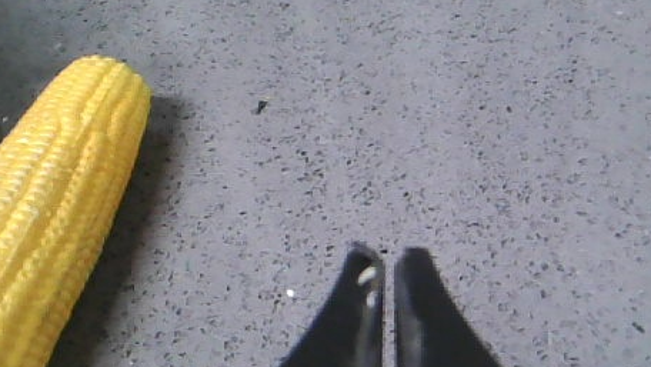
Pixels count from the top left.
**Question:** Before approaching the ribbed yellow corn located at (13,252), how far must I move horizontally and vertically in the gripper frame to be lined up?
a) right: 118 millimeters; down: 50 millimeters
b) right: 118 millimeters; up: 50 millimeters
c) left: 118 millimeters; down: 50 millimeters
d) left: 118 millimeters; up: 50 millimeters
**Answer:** c) left: 118 millimeters; down: 50 millimeters

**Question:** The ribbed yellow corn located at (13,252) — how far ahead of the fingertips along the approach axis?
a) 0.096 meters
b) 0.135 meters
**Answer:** a) 0.096 meters

